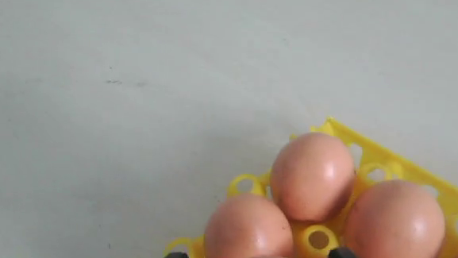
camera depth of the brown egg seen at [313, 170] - 0.179 metres.
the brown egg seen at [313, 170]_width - 0.040 metres.
